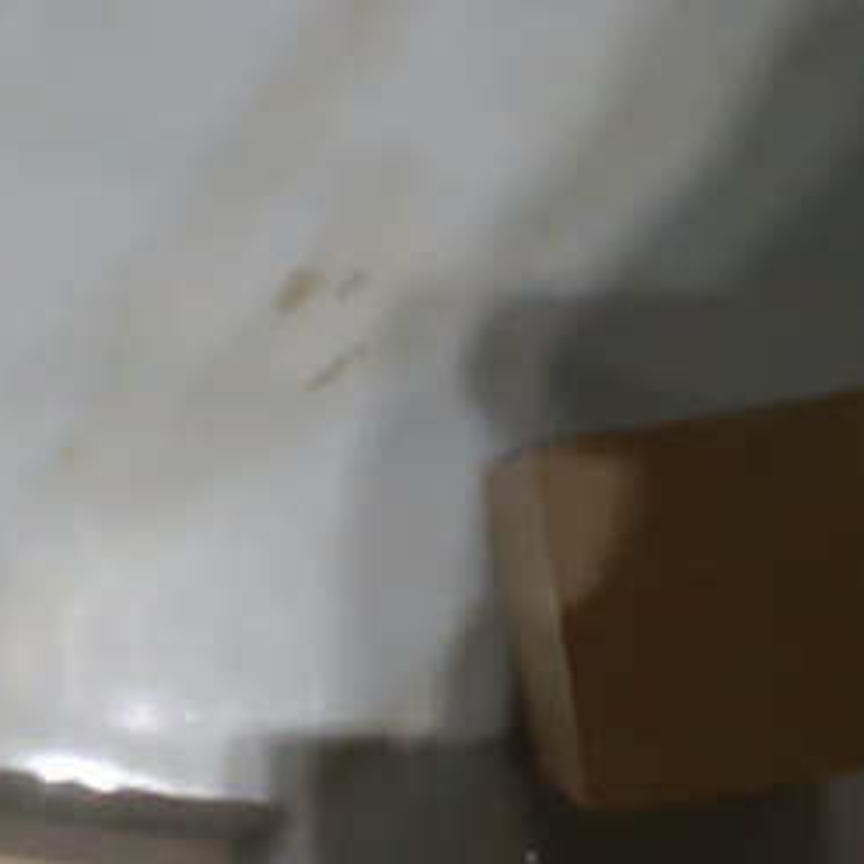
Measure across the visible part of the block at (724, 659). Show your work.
Real span ≈ 6.0 cm
Endpoints: (685, 424), (746, 789)
Span in pixels = √((746 - 685)² + (789 - 424)²) = 370 px
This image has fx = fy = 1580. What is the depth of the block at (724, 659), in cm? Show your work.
Distance = focal length × real span / span in pixels = 1580 × 6.0 / 370 = 25.6 cm
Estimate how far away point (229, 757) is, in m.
0.314
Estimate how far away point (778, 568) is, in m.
0.254
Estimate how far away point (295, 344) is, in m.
0.312
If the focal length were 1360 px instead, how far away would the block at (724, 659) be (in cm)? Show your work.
Distance = focal length × real span / span in pixels = 1360 × 6.0 / 370 = 22.1 cm
